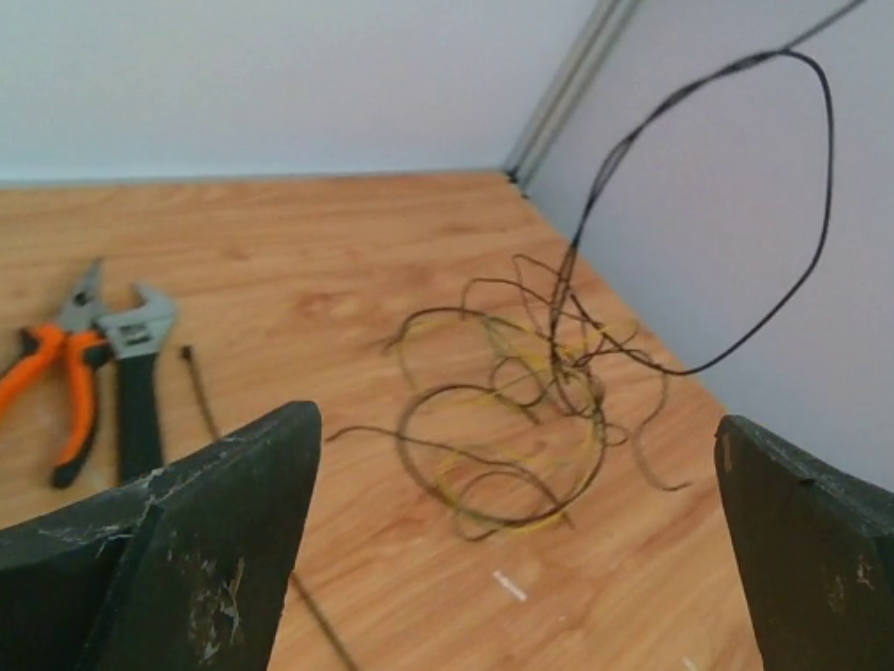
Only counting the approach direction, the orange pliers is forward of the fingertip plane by 6in.
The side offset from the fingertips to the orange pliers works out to 10in left.
